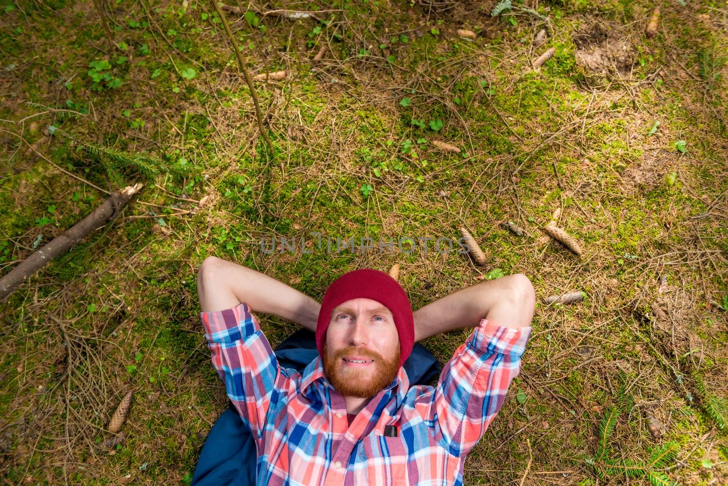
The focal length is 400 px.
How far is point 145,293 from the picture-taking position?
379 cm

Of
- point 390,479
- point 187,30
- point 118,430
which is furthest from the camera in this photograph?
point 187,30

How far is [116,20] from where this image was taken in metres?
4.28

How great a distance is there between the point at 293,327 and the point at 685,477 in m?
3.53

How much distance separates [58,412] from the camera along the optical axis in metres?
3.56

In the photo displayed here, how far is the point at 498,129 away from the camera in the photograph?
3.95 m

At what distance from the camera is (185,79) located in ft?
13.7

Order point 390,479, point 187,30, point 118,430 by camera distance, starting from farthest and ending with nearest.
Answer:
point 187,30, point 118,430, point 390,479

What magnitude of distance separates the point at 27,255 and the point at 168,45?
99.5 inches

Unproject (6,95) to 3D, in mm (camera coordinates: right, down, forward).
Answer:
(-3711, -1528, 4152)

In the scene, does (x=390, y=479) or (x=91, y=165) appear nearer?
(x=390, y=479)

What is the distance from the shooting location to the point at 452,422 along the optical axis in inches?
109

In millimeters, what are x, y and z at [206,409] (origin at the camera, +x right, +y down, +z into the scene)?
(-1395, 1476, 3539)

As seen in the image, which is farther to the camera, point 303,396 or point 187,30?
point 187,30

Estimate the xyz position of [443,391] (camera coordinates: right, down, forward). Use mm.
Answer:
(569, 1065, 2867)

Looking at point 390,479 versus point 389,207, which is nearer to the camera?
point 390,479

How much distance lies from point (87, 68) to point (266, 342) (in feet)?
11.8

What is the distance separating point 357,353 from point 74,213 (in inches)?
127

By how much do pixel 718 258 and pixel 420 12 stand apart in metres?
3.72

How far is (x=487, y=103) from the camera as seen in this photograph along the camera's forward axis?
13.1 ft

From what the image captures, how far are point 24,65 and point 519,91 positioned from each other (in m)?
5.13

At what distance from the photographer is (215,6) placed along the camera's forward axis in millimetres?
2600

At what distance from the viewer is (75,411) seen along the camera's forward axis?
355cm
